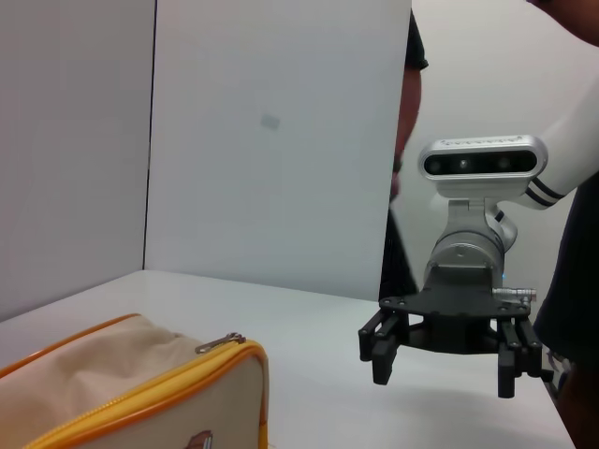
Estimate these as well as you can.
In this photo, of the point at (35, 163) and the point at (372, 99), the more distant one is the point at (372, 99).
Between the point at (40, 92) and the point at (184, 163), the more distant from the lens is the point at (184, 163).
From the camera's viewpoint, the closer of the point at (341, 125) and the point at (433, 31) is the point at (341, 125).
The distance between the lens and the point at (399, 80) is 36 inches.
